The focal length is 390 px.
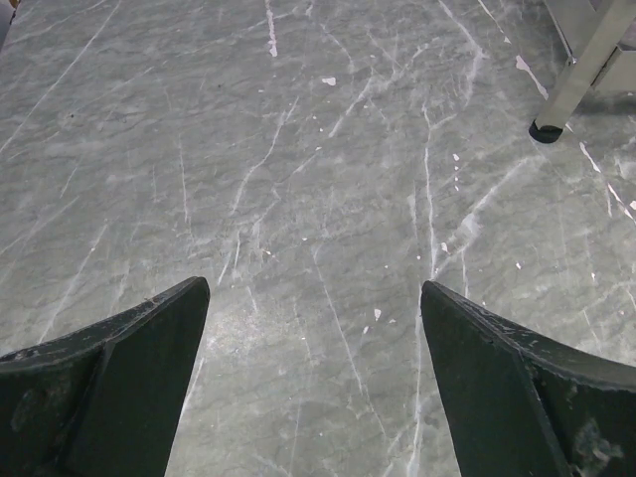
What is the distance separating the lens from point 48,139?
1.091 feet

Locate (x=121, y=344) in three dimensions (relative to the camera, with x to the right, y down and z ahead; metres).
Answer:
(-0.043, 0.023, 0.086)

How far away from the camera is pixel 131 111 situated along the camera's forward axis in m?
0.345

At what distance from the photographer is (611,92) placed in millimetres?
333

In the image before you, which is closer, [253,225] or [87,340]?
[87,340]

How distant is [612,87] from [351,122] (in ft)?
0.607

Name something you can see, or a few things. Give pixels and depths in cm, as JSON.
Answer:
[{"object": "table", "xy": [588, 68], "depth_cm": 25.6}]

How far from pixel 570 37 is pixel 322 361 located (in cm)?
29.2

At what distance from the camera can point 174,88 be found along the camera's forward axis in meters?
0.357

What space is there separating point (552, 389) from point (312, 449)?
6.66 inches

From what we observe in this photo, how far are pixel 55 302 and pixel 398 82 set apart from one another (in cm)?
32.2

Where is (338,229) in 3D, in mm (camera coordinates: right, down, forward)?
(15, -9, 276)

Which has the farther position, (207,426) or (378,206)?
(378,206)

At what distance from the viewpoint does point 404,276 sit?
25.6 centimetres

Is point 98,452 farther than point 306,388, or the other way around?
point 306,388

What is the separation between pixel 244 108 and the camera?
0.341 metres

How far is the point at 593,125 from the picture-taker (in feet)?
1.032

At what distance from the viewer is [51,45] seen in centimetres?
40.0
